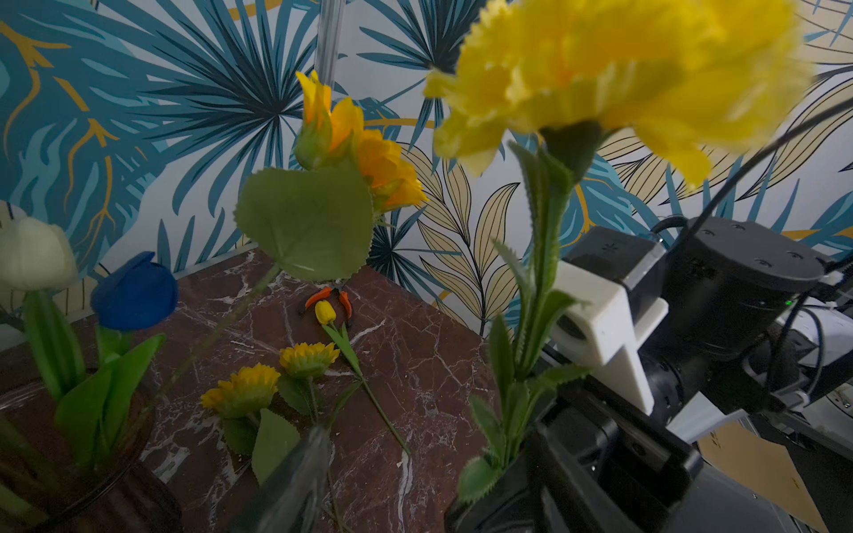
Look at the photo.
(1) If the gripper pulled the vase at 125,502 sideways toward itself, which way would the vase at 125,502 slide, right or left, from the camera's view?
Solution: right
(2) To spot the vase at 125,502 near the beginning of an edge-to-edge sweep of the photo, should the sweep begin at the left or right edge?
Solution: left
